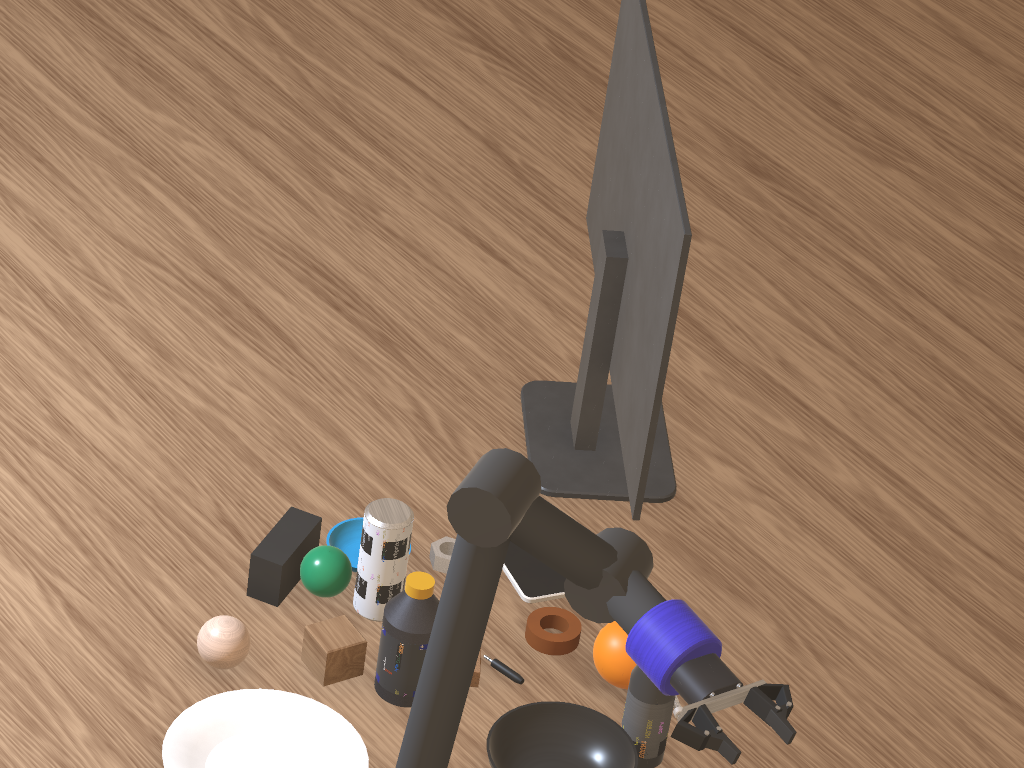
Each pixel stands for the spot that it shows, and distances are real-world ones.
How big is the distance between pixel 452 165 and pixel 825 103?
578 millimetres

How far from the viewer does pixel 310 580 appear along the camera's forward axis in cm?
377.4

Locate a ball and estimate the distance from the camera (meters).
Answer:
[325,571], 3.768 meters

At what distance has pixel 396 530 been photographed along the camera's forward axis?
3.71m

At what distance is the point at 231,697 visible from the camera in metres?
3.62

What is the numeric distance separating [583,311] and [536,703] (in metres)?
0.81

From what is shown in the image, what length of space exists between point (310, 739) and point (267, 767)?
0.06 metres

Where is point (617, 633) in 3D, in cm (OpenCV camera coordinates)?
(11.2, 26.5, 370.7)

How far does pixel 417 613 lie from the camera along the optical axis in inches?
142.31

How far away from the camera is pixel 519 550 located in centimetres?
390.1

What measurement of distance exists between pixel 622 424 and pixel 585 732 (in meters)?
0.41

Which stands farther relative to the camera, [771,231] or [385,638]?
[771,231]

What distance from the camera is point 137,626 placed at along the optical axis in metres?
3.73

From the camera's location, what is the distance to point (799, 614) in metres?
3.88

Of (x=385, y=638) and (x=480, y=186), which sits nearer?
(x=385, y=638)

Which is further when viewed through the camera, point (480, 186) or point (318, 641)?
point (480, 186)

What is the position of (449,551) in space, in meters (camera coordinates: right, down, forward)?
(-0.069, 0.186, 3.886)

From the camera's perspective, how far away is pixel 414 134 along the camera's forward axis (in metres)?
4.62

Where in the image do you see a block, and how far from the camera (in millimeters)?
[282,556], 3761 millimeters
